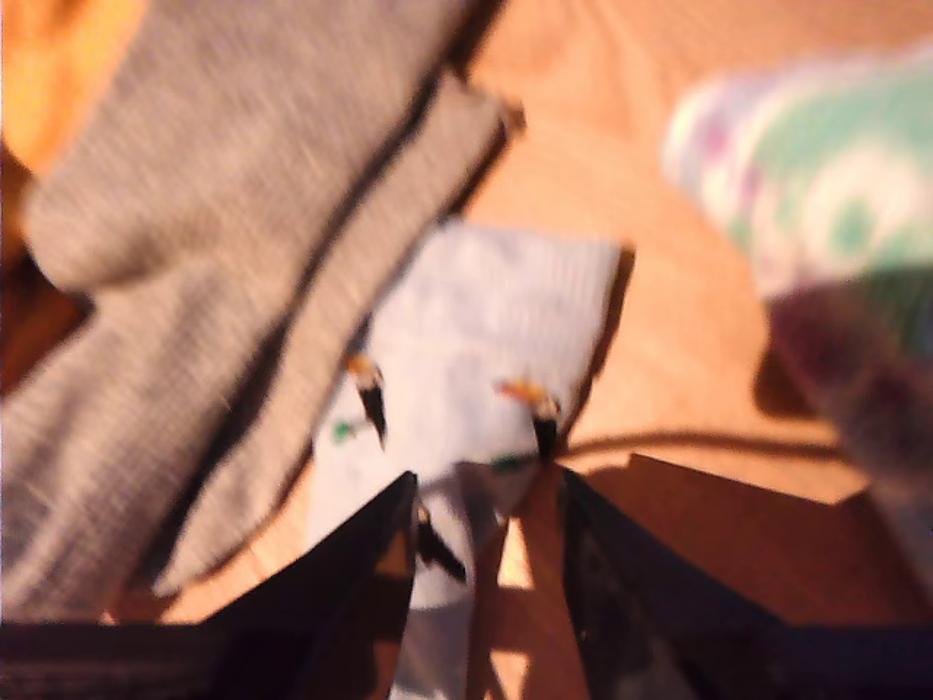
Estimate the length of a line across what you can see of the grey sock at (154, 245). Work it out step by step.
Real size ~ 9.6 cm
Opposite edges: (44, 176), (342, 362)
Size in the image = sqrt((342 - 44)**2 + (362 - 176)**2) = 351 px
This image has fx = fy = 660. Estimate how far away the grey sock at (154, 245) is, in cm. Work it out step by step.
Distance = focal length * real size / size in the image = 660 * 9.6 / 351 = 18.1 cm
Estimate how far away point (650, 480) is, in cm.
15.5
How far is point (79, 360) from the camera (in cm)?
17.8
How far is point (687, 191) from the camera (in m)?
0.142
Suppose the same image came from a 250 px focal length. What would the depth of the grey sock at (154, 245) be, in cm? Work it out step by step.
Distance = focal length * real size / size in the image = 250 * 9.6 / 351 = 6.8 cm
